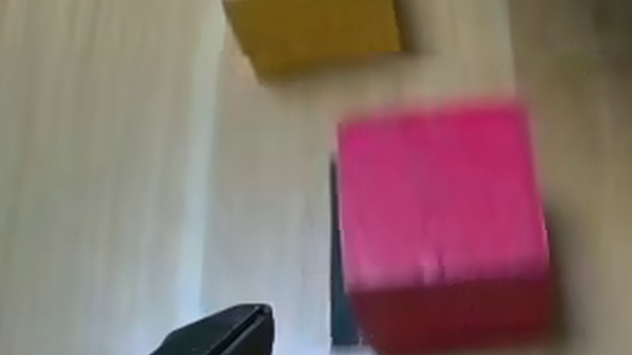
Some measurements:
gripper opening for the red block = 39 millimetres
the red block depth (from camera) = 172 millimetres
